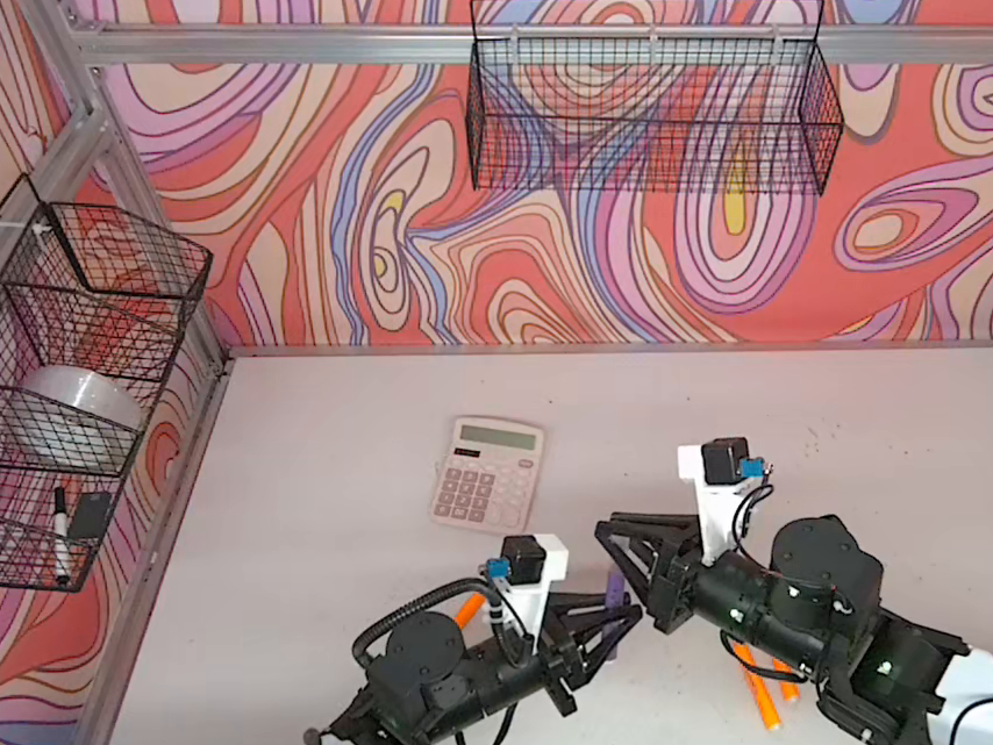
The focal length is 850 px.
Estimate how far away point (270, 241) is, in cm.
113.0
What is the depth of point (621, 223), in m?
1.139
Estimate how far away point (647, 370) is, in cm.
126.9
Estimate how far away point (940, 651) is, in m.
0.574
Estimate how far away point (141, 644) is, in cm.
94.2
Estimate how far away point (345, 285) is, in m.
1.188
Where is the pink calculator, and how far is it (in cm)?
(485, 479), 106.3 cm
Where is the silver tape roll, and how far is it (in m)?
(101, 398), 0.746 m
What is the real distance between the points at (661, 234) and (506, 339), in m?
0.282
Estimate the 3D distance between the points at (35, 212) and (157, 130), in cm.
24.1
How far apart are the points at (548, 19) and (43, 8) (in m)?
0.515
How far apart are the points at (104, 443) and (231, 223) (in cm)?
46.6
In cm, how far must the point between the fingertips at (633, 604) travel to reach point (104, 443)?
48.2
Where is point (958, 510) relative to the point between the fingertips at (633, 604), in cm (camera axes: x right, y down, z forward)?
42.7, -5.2, 32.4
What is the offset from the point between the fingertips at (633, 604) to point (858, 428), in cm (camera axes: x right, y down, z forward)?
33.0, -15.7, 41.1
